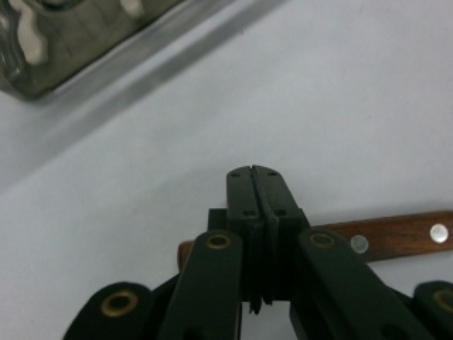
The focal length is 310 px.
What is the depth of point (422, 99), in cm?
11.8
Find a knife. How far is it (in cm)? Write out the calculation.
Position in the image: (398, 237)
Edge pixels: (419, 214), (423, 252)
Apparent size = √((423 − 419)² + (252 − 214)²) = 38 px
Actual size ≈ 1.3 cm
Depth = focal length × actual size ÷ apparent size = 310 × 1.3 ÷ 38 = 10.6 cm
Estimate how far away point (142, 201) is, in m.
0.117
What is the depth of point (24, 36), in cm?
9.7
